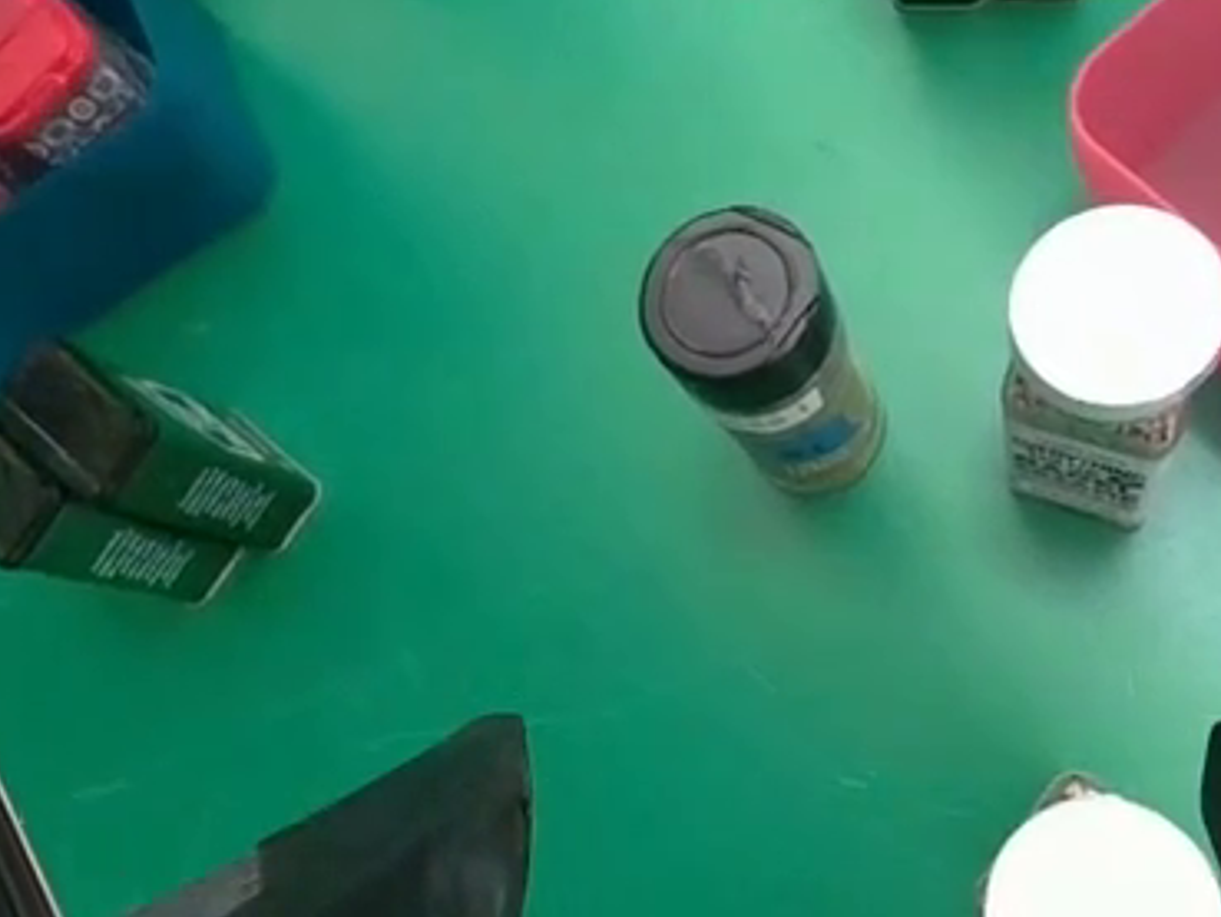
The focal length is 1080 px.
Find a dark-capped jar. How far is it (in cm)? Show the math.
Location: (762, 342)
Edge pixels: (682, 389), (841, 322)
Span in pixels = √((841 − 682)² + (389 − 322)²) = 173 px
Physical span ≈ 4.1 cm
Depth = focal length × physical span ÷ span in pixels = 1080 × 4.1 ÷ 173 = 25.6 cm
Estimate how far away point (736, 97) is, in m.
0.382
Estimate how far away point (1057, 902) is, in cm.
20.9
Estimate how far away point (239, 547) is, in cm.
38.8
